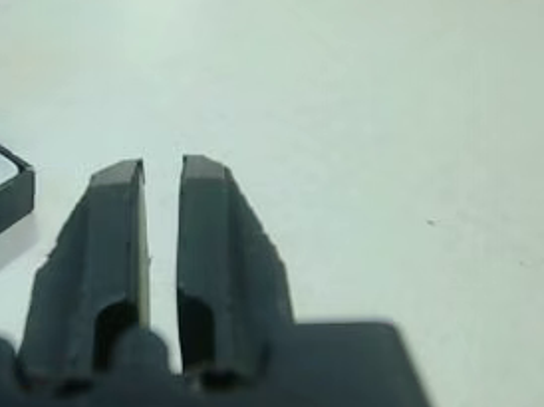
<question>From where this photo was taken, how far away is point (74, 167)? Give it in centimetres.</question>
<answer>About 24.2 centimetres.</answer>
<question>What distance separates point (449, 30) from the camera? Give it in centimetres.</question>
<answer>About 46.1 centimetres.</answer>
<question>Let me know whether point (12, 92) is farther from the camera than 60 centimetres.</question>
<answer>No.</answer>
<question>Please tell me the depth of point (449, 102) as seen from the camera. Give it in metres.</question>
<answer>About 0.375 metres.</answer>
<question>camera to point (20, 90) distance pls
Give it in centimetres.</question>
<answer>About 27.2 centimetres.</answer>
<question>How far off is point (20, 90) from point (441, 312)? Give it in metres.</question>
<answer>About 0.212 metres.</answer>
